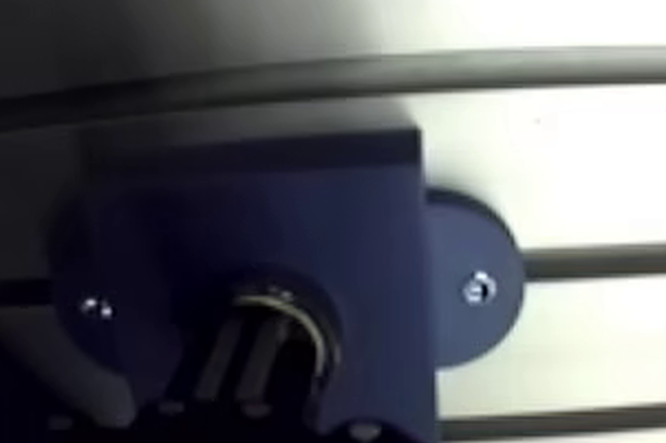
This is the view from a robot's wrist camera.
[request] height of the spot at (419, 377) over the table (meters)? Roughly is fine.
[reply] 0.03 m
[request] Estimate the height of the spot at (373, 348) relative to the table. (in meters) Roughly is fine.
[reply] 0.03 m
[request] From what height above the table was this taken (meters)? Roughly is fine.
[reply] 0.19 m
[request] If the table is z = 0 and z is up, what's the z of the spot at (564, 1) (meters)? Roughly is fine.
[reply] 0.00 m
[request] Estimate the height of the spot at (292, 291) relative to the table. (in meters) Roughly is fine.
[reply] 0.03 m
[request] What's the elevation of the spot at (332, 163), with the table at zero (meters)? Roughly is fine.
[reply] 0.02 m
